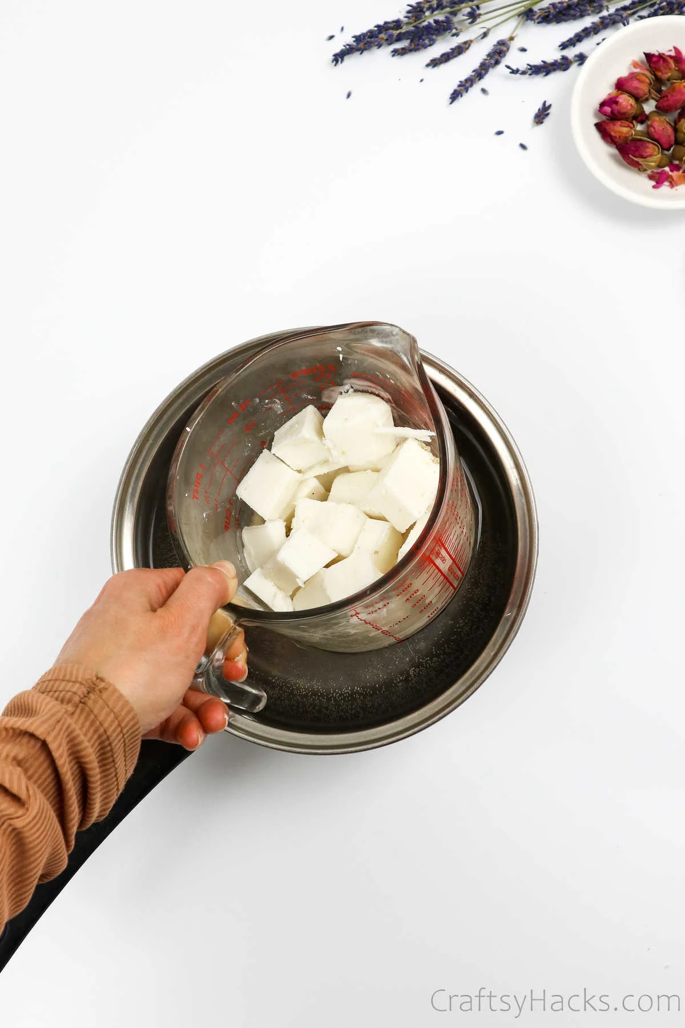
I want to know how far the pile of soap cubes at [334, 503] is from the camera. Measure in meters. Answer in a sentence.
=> Looking through the camera, the pile of soap cubes at [334, 503] is about 0.553 m away.
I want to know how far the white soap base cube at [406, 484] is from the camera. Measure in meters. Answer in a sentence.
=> Looking through the camera, the white soap base cube at [406, 484] is about 0.533 m away.
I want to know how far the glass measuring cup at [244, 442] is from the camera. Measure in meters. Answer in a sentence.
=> Looking through the camera, the glass measuring cup at [244, 442] is about 0.574 m away.
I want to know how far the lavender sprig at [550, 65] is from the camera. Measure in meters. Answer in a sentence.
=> Looking through the camera, the lavender sprig at [550, 65] is about 0.654 m away.
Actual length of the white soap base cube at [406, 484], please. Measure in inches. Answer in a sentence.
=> Based on the photo, the length of the white soap base cube at [406, 484] is estimated at 1.4 in.
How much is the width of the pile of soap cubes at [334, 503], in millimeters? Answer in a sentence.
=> The real-world width of the pile of soap cubes at [334, 503] is close to 99 mm.
